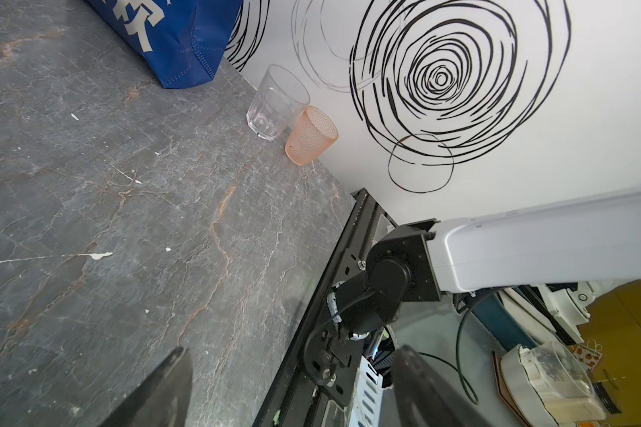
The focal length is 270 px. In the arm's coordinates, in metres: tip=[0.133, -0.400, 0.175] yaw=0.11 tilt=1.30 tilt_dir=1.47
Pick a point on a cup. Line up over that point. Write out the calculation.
Cup: pixel (311, 135)
Going straight down, the gripper lands at: (148, 418)
Gap right in the picture ≈ 0.110 m
Gap up in the picture ≈ 0.353 m
Picture right, in the arm's axes = (cos(yaw), sin(yaw)) = (cos(0.11), sin(0.11)) = (0.994, 0.110)
Picture up, in the arm's axes = (-sin(yaw), cos(yaw)) = (-0.110, 0.994)
Move = gap right * picture right + gap up * picture up = 0.110 * (0.994, 0.110) + 0.353 * (-0.110, 0.994) = (0.071, 0.363) m
New position = tip + move = (0.133, -0.400) + (0.071, 0.363) = (0.204, -0.037) m
Length of the move = sqrt(0.071^2 + 0.363^2) = 0.370 m
Lined up before the move (within 0.02 m)? 0.370 >= 0.02, so no
